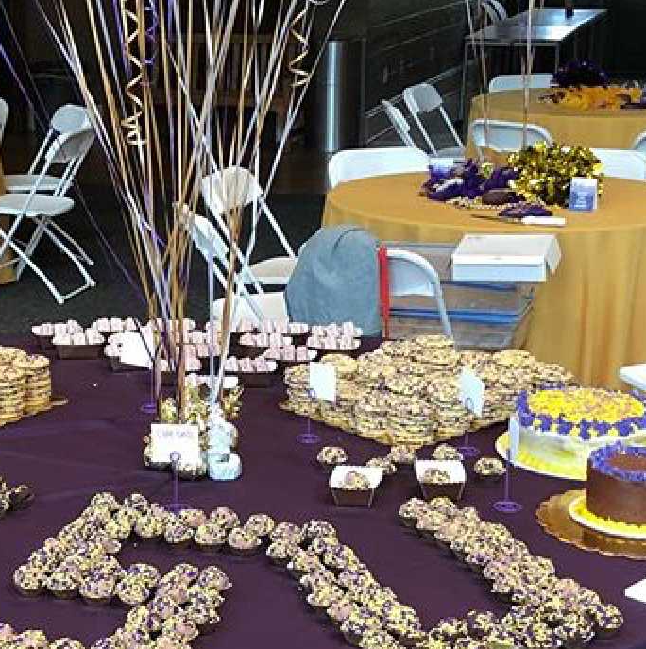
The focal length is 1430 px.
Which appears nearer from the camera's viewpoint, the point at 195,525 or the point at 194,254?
the point at 195,525

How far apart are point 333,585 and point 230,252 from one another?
22.6 inches

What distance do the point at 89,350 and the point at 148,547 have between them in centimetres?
96

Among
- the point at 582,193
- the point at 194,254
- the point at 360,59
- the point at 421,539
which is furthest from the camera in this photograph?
the point at 360,59

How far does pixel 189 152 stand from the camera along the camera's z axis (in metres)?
2.07

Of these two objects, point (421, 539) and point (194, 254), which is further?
point (194, 254)

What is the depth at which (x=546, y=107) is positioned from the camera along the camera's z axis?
24.1 feet

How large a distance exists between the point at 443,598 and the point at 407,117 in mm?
10091

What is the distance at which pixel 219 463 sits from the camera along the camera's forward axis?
232 cm

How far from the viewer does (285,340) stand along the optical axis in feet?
9.77

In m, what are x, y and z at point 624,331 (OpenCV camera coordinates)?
(0.91, 0.02, 4.38)

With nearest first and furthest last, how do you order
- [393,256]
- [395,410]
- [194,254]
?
[395,410], [393,256], [194,254]

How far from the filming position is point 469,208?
15.3 ft

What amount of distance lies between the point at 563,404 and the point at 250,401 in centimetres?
61

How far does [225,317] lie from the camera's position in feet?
7.38

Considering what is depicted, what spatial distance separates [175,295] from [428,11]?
11536 mm

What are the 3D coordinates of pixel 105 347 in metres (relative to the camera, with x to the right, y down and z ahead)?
(-0.46, 0.05, 2.98)

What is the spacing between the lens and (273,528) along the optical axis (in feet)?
6.83

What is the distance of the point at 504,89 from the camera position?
7995 mm

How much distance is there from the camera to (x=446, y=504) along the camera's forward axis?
7.09 ft

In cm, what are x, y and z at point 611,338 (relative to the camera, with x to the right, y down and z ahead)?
(86, 4, 437)

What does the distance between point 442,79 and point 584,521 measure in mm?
12011

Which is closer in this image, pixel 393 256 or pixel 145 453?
pixel 145 453
